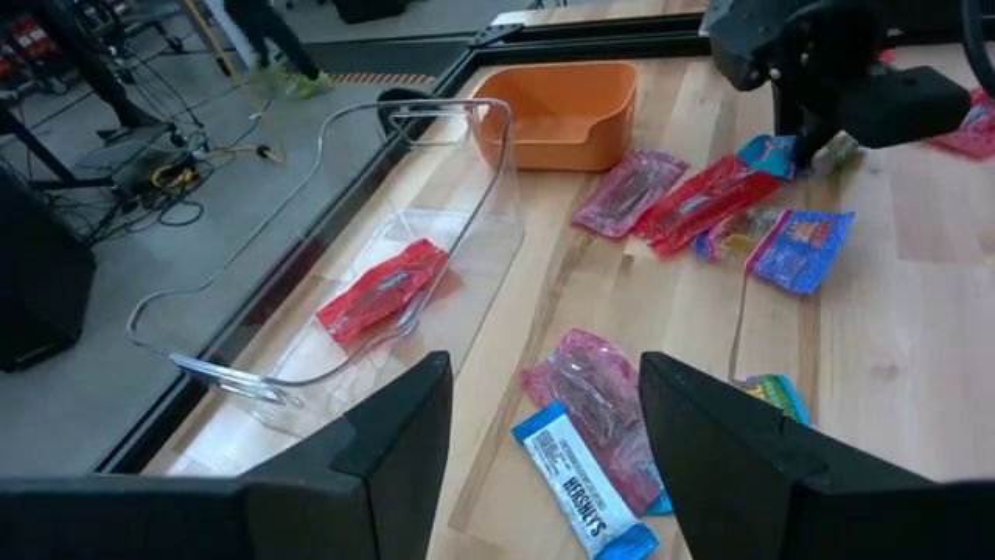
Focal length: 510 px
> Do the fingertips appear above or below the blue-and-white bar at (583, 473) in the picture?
In the picture, the fingertips are above the blue-and-white bar at (583, 473).
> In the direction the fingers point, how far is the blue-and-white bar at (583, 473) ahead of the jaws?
0.117 m ahead.
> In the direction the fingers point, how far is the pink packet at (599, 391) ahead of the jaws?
0.166 m ahead.
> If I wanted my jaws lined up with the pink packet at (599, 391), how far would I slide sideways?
0.048 m right or so.
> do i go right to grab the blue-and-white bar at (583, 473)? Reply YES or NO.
YES
